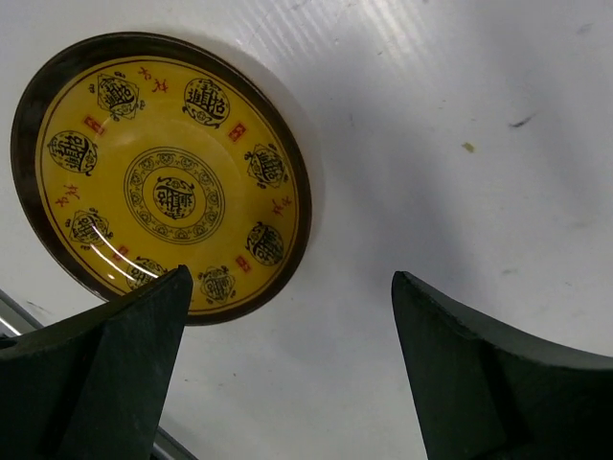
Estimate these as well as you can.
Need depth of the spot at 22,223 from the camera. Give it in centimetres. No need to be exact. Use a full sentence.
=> The z-distance from the camera to the spot at 22,223 is 22 centimeters.
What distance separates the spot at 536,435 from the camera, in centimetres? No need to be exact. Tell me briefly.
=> The spot at 536,435 is at a depth of 6 centimeters.
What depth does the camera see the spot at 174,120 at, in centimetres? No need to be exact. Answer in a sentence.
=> The camera's distance to the spot at 174,120 comes out to 18 centimeters.
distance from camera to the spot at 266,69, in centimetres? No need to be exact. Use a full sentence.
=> In this image, the depth of the spot at 266,69 is roughly 17 centimeters.
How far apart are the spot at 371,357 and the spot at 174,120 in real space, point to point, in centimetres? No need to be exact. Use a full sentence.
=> The estimated distance from the spot at 174,120 to the spot at 371,357 is 18 centimeters.
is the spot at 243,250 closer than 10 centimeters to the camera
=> no
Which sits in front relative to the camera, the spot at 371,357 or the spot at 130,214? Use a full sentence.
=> Looking at the spot at 371,357 and the spot at 130,214, what sits nearer the lens is the spot at 130,214.
